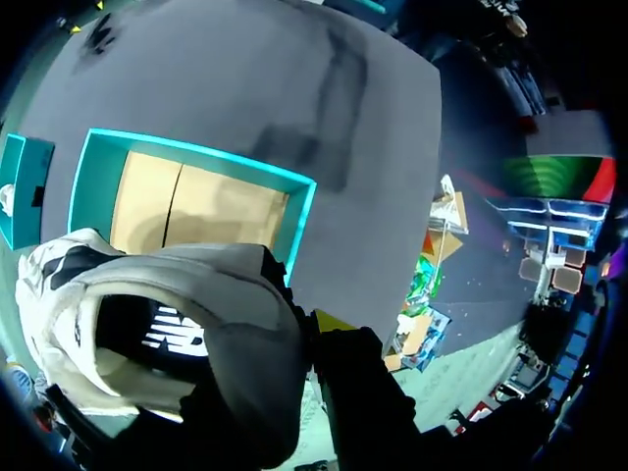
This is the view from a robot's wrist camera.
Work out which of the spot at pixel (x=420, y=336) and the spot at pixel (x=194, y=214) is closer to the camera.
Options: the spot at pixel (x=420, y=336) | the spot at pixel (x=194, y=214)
the spot at pixel (x=194, y=214)
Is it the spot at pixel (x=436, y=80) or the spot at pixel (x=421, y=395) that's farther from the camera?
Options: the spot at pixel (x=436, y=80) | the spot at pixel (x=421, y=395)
the spot at pixel (x=421, y=395)
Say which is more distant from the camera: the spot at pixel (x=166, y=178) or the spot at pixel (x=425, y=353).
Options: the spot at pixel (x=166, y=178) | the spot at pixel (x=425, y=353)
the spot at pixel (x=425, y=353)
